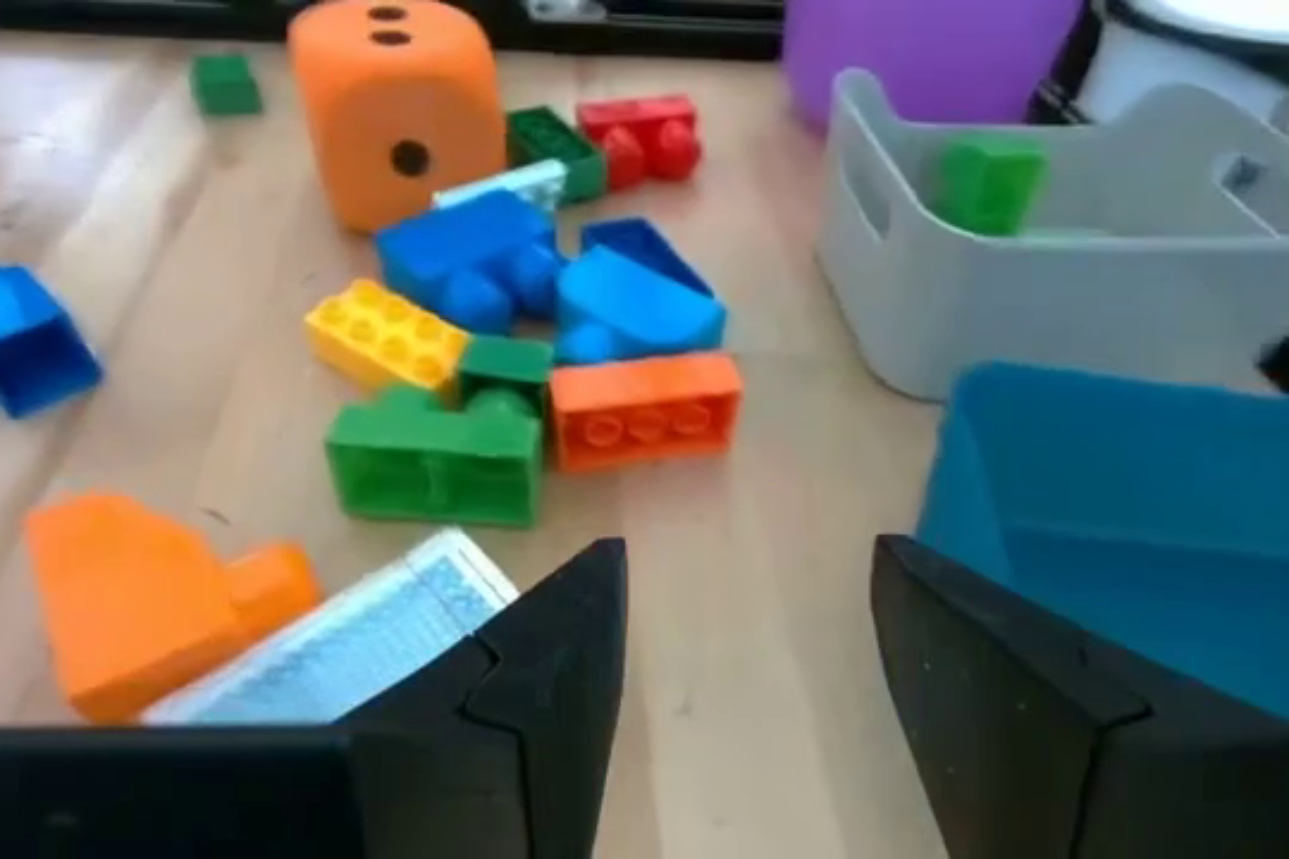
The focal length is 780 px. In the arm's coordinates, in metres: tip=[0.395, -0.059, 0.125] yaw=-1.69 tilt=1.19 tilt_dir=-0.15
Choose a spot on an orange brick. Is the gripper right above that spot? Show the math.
Orange brick: at (645, 409)
Where the gripper would land: below the image
Offset right in the image ≈ -0.013 m
Offset up in the image ≈ 0.133 m
Image right, in the arm's axes = (cos(yaw), sin(yaw)) = (cos(-1.69), sin(-1.69)) = (-0.119, -0.993)
Image up, in the arm's axes = (-sin(yaw), cos(yaw)) = (0.993, -0.119)
Move = offset right × image right + offset up × image up = -0.013 × (-0.119, -0.993) + 0.133 × (0.993, -0.119) = (0.134, -0.003) m
Goal = tip + move = (0.395, -0.059) + (0.134, -0.003) = (0.529, -0.062) m
Length of the move = √(0.134² + (-0.003)²) = 0.134 m
Lined up (within 0.02 m)? 0.134 ≥ 0.02, so no
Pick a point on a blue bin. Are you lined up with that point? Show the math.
Blue bin: at (1201, 516)
Where the gripper would land: below the image
Offset right in the image ≈ 0.179 m
Offset up in the image ≈ 0.108 m
Image right, in the arm's axes = (cos(yaw), sin(yaw)) = (cos(-1.69), sin(-1.69)) = (-0.119, -0.993)
Image up, in the arm's axes = (-sin(yaw), cos(yaw)) = (0.993, -0.119)
Move = offset right × image right + offset up × image up = 0.179 × (-0.119, -0.993) + 0.108 × (0.993, -0.119) = (0.086, -0.191) m
Goal = tip + move = (0.395, -0.059) + (0.086, -0.191) = (0.481, -0.250) m
Length of the move = √(0.086² + (-0.191)²) = 0.209 m
Lined up (within 0.02 m)? 0.209 ≥ 0.02, so no
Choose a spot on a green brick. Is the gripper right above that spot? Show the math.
Green brick: at (225, 91)
Where the gripper would land: below the image
Offset right in the image ≈ -0.250 m
Offset up in the image ≈ 0.365 m
Image right, in the arm's axes = (cos(yaw), sin(yaw)) = (cos(-1.69), sin(-1.69)) = (-0.119, -0.993)
Image up, in the arm's axes = (-sin(yaw), cos(yaw)) = (0.993, -0.119)
Move = offset right × image right + offset up × image up = -0.250 × (-0.119, -0.993) + 0.365 × (0.993, -0.119) = (0.392, 0.205) m
Goal = tip + move = (0.395, -0.059) + (0.392, 0.205) = (0.787, 0.146) m
Length of the move = √(0.392² + 0.205²) = 0.442 m
Lined up (within 0.02 m)? 0.442 ≥ 0.02, so no
